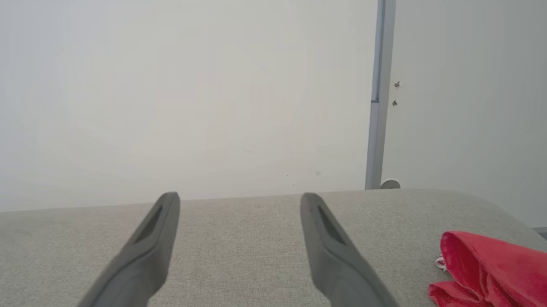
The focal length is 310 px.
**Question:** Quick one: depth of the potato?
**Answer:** I can't answer that: there isn't a potato in the photo.

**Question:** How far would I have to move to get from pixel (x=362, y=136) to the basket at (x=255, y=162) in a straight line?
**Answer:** The camera can't see the basket from here.

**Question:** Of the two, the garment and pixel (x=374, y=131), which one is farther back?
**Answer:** Pixel (x=374, y=131)

